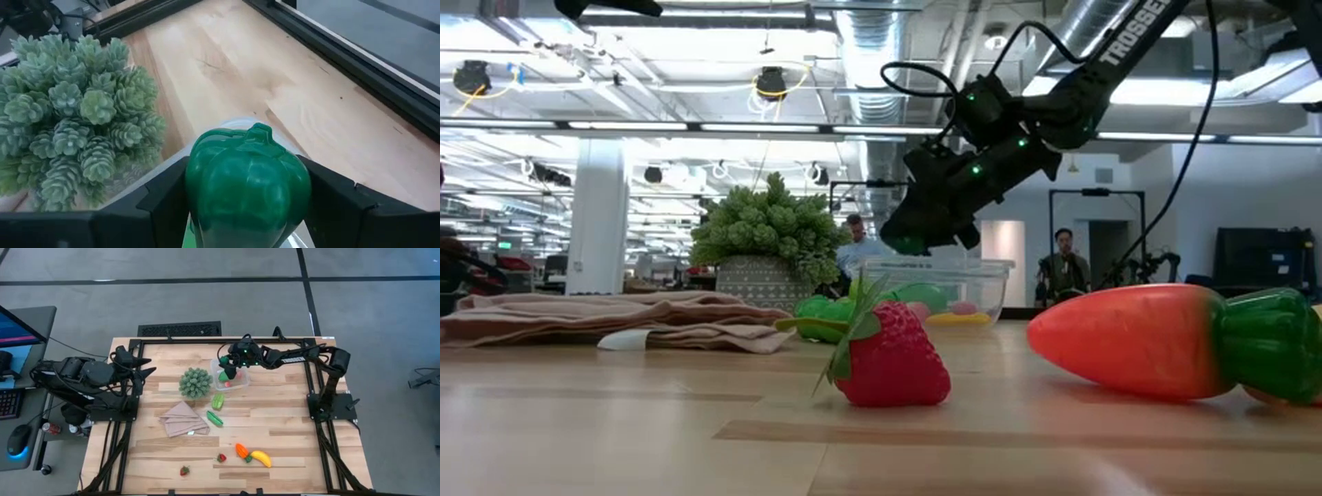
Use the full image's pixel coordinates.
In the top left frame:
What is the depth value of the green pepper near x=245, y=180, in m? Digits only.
0.07
